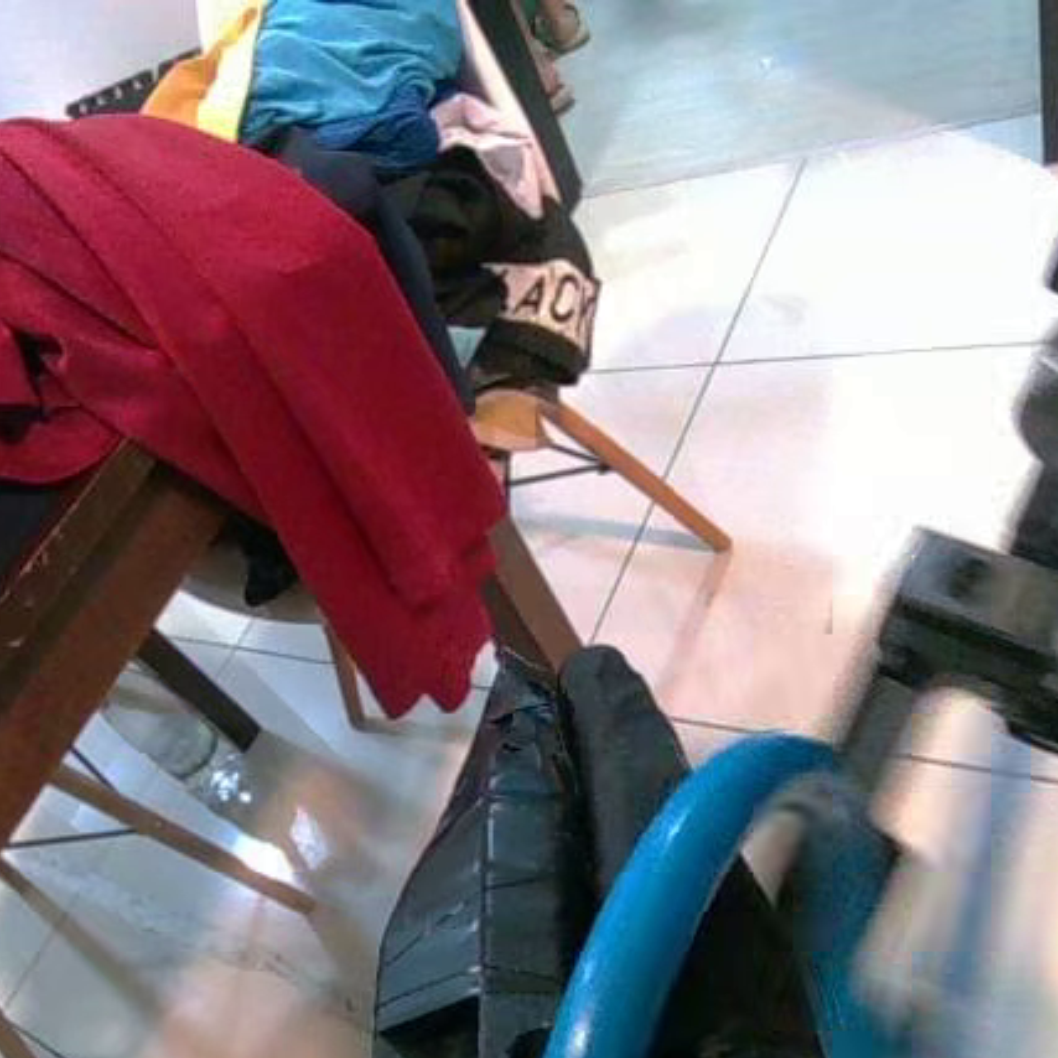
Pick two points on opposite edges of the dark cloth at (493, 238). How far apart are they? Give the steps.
Physical size ≈ 18.5 cm
Endpoints: (451, 153), (566, 383)
Size in the image = √((566 − 451)² + (383 − 153)²) = 257 px
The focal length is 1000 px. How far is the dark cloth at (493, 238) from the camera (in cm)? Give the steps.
Distance = focal length × physical size / size in the image = 1000 × 18.5 / 257 = 72.0 cm
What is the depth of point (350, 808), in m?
1.05
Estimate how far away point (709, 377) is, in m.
1.17
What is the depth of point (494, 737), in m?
0.08
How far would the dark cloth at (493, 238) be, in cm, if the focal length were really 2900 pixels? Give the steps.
Distance = focal length × physical size / size in the image = 2900 × 18.5 / 257 = 208.8 cm
